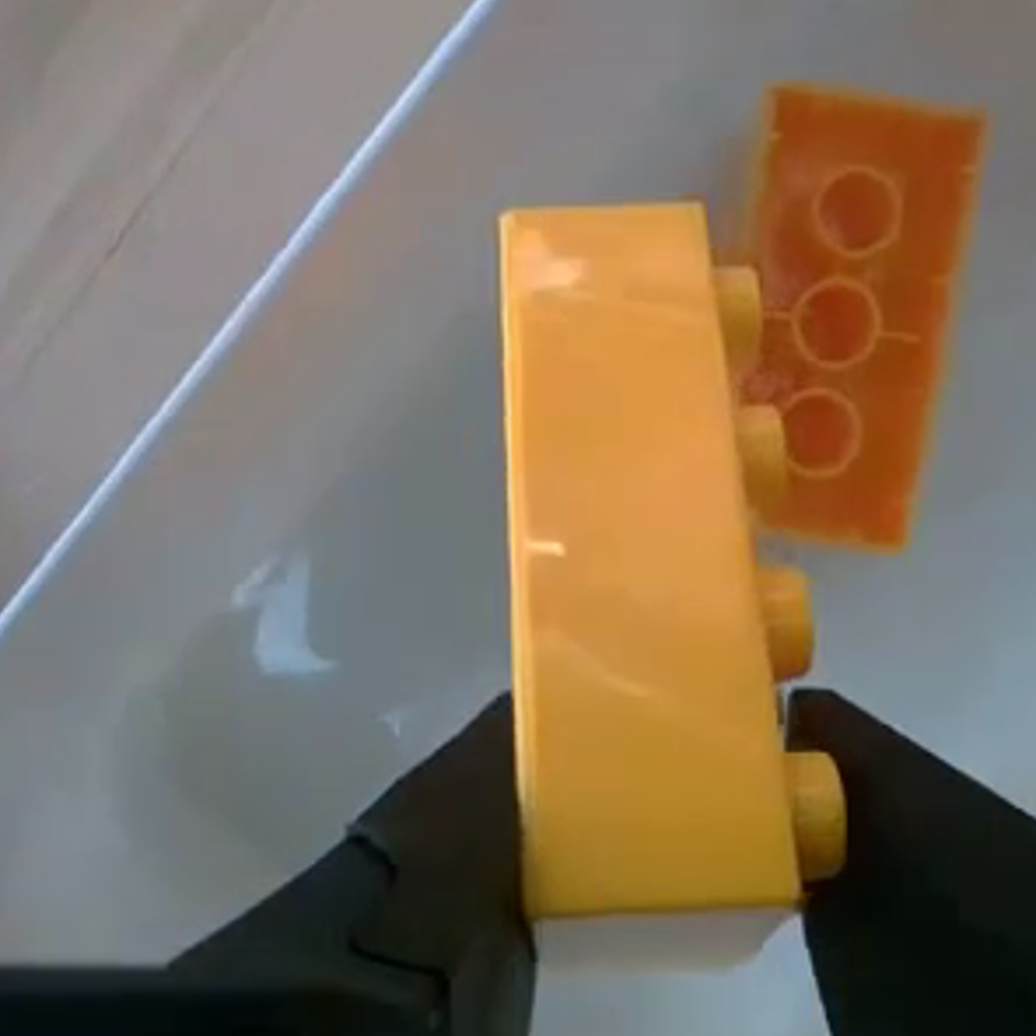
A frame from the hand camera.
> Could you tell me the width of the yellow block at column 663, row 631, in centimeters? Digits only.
1.9
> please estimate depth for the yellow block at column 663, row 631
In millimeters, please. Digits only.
86
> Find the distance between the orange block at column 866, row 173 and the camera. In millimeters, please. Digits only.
162
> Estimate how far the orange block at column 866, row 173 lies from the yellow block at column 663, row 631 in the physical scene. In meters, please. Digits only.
0.104
